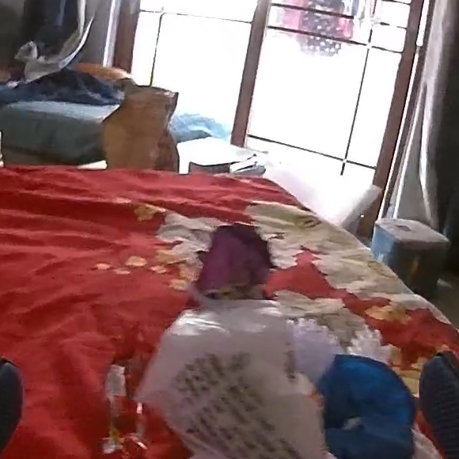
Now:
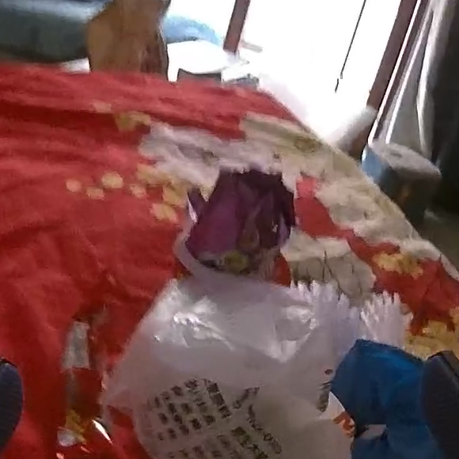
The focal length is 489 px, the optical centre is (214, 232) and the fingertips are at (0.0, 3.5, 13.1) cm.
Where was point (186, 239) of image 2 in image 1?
[196, 283]
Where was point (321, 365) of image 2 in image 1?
[282, 338]
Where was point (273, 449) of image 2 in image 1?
[258, 403]
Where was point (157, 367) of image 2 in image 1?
[174, 353]
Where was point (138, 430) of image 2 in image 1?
[164, 411]
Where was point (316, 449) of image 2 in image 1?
[293, 413]
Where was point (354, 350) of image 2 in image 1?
[333, 364]
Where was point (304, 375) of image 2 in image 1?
[271, 343]
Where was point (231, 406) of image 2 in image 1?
[226, 370]
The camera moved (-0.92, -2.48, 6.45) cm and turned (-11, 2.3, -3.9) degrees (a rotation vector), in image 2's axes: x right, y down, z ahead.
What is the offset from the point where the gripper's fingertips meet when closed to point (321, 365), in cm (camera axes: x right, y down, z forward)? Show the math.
In image 1: (282, 338)
Lens distortion: small
With the camera's turn undone = (282, 338) rotated by (11, -2.3, 3.9) degrees = (257, 246)
Disparity in y = 246 - 365 = -119 px
Pixels from centre = 246 - 232 = 14 px
Depth = (focal length × move down - pixels from centre × move ahead) / disparity = (489 × (-2.48) - 14 × 6.45) / (-119) = (-1212.72 - 90.3) / (-119) = -1303.02 / (-119) = 10.9 cm
Right of the camera ≈ 2.5 cm
Down from the camera ≈ 3.1 cm
Offset = (right, down, depth) - fingertips = (2.5, 3.1, 10.9) - (0.0, 3.5, 13.1) = (2.5, -0.4, -2.2) cm
If I closed now, would that point be between the fingertips? maybe
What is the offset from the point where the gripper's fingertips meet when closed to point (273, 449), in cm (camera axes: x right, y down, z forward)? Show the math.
In image 1: (258, 403)
Lens distortion: significant, but it mostly cancels in the depth
With the camera's turn undone = (258, 403) rotated by (11, -2.3, 3.9) degrees = (229, 305)
Disparity in y = 305 - 449 = -144 px
Pixels from centre = 305 - 232 = 73 px
Depth = (focal length × move down - pixels from centre × move ahead) / disparity = (489 × (-2.48) - 73 × 6.45) / (-144) = (-1212.72 - 470.85) / (-144) = -1683.57 / (-144) = 11.7 cm
Right of the camera ≈ 1.5 cm
Down from the camera ≈ 5.6 cm
Offset = (right, down, depth) - fingertips = (1.5, 5.6, 11.7) - (0.0, 3.5, 13.1) = (1.5, 2.1, -1.4) cm
If I closed now, would that point be between the fingertips? maybe
